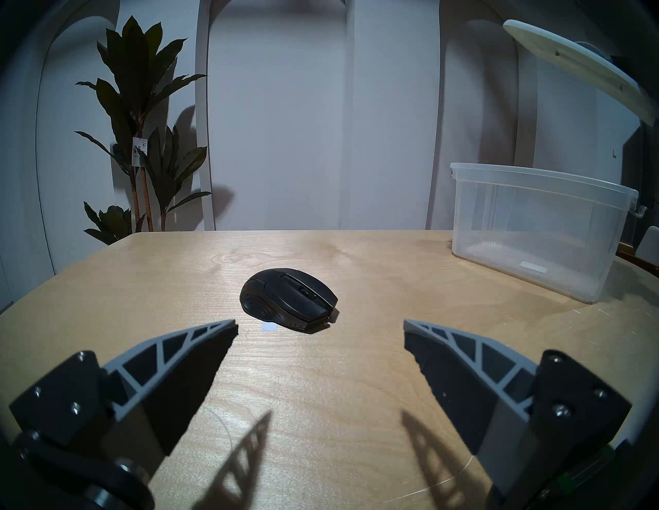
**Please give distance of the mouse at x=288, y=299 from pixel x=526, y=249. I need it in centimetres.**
35.5 cm

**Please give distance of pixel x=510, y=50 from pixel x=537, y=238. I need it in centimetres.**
205.7 cm

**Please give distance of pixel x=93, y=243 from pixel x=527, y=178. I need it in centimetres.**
204.7 cm

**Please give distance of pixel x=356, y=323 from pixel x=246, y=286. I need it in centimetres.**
12.1 cm

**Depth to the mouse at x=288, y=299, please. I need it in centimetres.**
23.5 cm

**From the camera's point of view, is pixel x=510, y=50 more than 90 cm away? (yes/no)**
Yes

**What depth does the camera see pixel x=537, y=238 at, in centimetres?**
32.2 cm

